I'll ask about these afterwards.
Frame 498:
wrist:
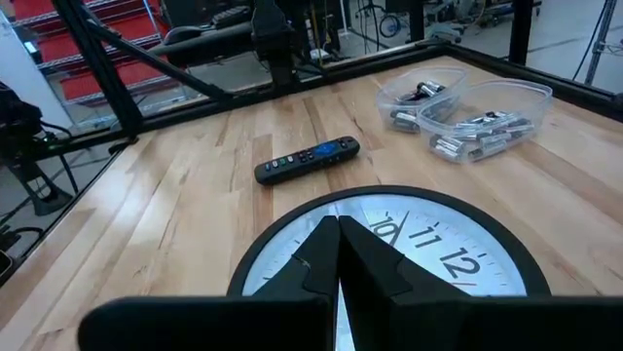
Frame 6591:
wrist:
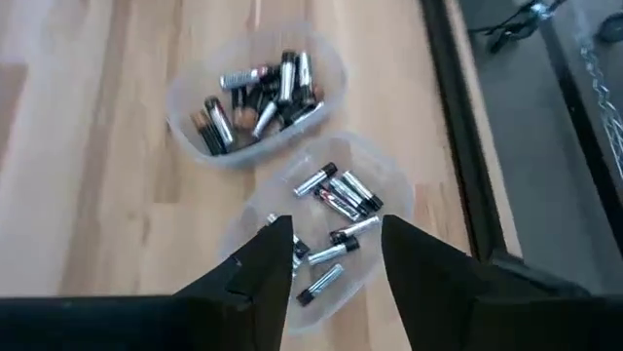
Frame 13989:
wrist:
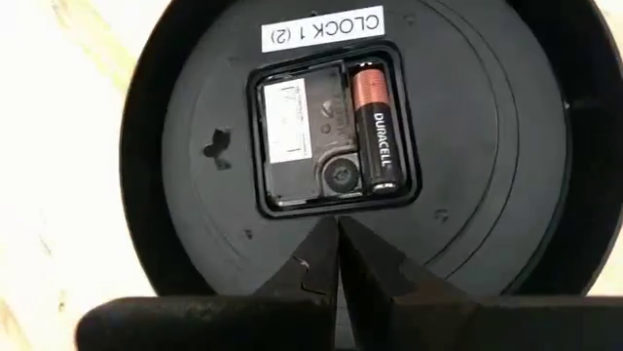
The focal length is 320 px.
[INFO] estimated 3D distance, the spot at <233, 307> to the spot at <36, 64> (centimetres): 29.2
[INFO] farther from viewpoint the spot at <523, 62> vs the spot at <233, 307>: spot at <523, 62>
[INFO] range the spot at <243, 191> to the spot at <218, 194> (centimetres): 1.4
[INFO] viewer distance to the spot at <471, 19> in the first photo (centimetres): 335.3
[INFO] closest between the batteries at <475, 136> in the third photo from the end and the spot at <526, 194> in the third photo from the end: spot at <526, 194> in the third photo from the end
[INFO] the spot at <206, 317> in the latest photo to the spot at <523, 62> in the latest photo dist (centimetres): 15.3
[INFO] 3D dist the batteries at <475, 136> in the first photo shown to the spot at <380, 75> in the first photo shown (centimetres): 35.6
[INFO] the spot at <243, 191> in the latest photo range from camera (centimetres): 15.0
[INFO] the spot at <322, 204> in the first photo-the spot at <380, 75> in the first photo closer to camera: spot at <322, 204> in the first photo
